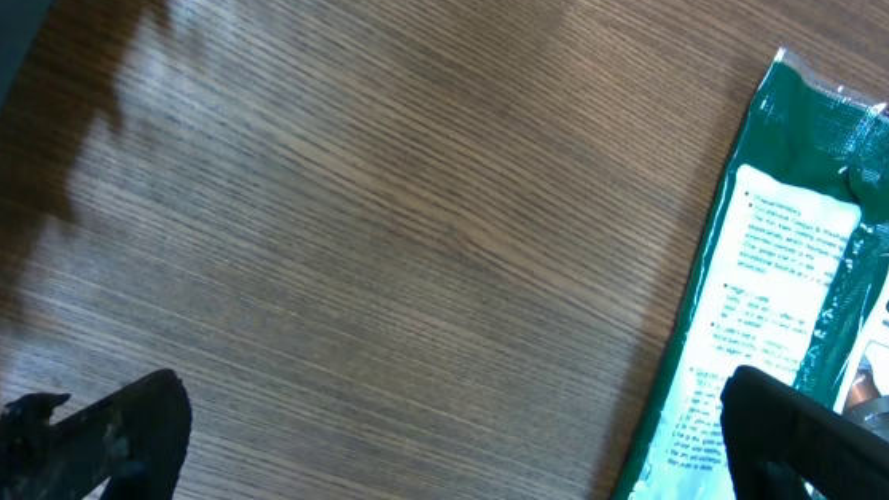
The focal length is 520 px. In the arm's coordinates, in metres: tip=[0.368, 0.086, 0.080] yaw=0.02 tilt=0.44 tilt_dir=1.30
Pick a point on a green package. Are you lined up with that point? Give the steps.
Green package: at (824, 301)
Going straight down, the gripper lands at: (420, 296)
Offset right in the picture ≈ 0.159 m
Offset up in the picture ≈ -0.002 m
Picture right, in the arm's axes = (cos(yaw), sin(yaw)) = (cos(0.02), sin(0.02)) = (1.000, 0.020)
Picture up, in the arm's axes = (-sin(yaw), cos(yaw)) = (-0.020, 1.000)
Move = offset right × picture right + offset up × picture up = 0.159 × (1.000, 0.020) + (-0.002) × (-0.020, 1.000) = (0.159, 0.001) m
Goal = tip + move = (0.368, 0.086) + (0.159, 0.001) = (0.527, 0.087) m
Distance to move = √(0.159² + 0.001²) = 0.159 m
Lined up (within 0.02 m)? 0.159 ≥ 0.02, so no
